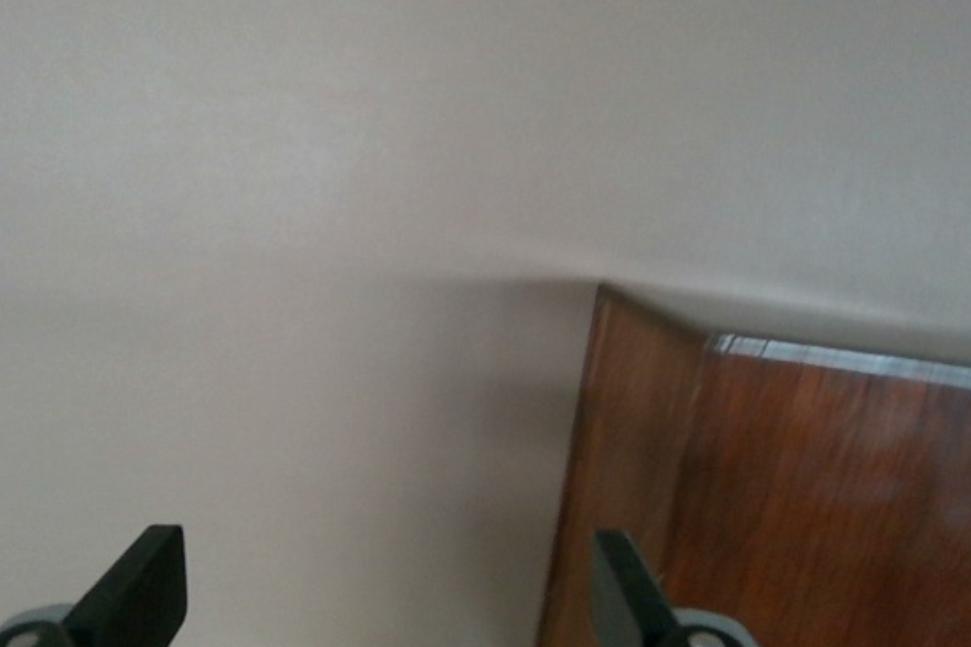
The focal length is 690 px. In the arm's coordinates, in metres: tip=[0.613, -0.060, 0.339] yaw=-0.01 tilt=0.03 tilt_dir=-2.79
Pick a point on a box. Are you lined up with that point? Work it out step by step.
Box: at (781, 530)
Going straight down, the gripper lands at: (430, 342)
Offset right in the picture: about 0.160 m
Offset up in the picture: about -0.054 m
Picture right, in the arm's axes = (cos(yaw), sin(yaw)) = (cos(-0.01), sin(-0.01)) = (1.000, -0.010)
Picture up, in the arm's axes = (-sin(yaw), cos(yaw)) = (0.010, 1.000)
Move = offset right * picture right + offset up * picture up = 0.160 * (1.000, -0.010) + (-0.054) * (0.010, 1.000) = (0.159, -0.056) m
Target = tip + move = (0.613, -0.060) + (0.159, -0.056) = (0.772, -0.116) m
Length of the move = sqrt(0.159^2 + (-0.056)^2) = 0.169 m
Lined up (within 0.02 m)? 0.169 >= 0.02, so no
